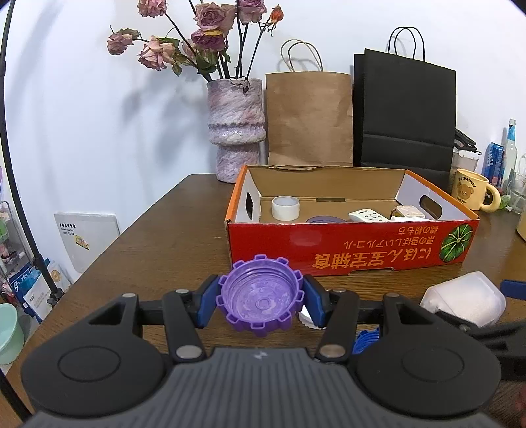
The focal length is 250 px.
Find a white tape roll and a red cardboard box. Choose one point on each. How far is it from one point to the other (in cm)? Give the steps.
White tape roll: at (284, 207), depth ≈ 37.2 cm
Red cardboard box: at (351, 249), depth ≈ 24.1 cm
Difference across the image ≈ 7.6 cm
Depth difference = 37.2 − 24.1 = 13.1 cm
Straight-line distance = √(difference across the image² + depth difference²) = √(7.6² + 13.1²) = 15.1 cm
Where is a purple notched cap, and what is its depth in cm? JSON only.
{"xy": [261, 296], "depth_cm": 13.9}
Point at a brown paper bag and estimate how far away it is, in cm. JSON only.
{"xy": [309, 119], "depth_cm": 51.4}
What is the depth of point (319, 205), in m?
0.436
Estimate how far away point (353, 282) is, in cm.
24.9
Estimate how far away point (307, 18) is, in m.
0.450
